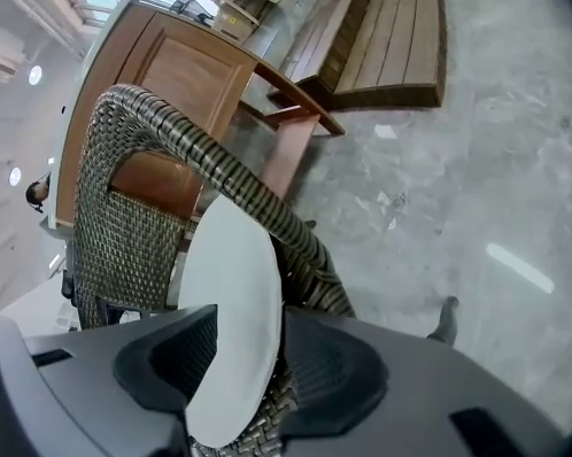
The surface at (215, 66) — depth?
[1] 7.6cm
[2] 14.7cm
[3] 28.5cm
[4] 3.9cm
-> [3]
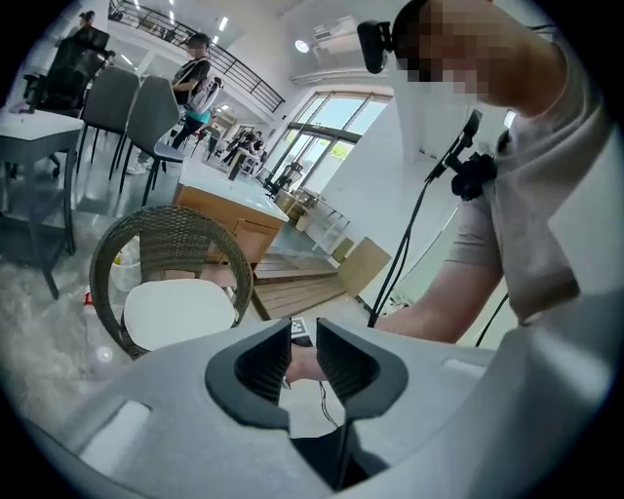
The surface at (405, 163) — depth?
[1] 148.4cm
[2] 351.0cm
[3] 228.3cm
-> [3]
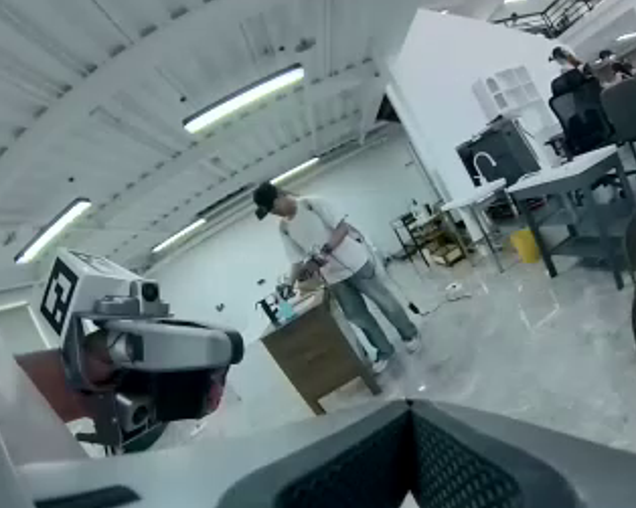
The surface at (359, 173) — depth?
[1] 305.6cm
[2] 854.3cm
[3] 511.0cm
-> [3]
